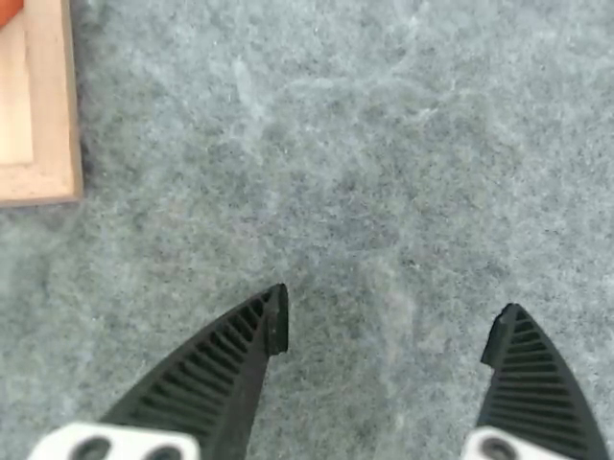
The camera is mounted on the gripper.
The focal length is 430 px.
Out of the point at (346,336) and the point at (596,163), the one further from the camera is the point at (596,163).
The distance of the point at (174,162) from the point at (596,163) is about 16.9 centimetres.
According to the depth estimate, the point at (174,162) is 13.7 centimetres from the camera.
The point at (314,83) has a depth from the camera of 15.3 centimetres.
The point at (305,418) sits 13.8 centimetres from the camera.
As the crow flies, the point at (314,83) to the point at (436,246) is 7.3 centimetres.
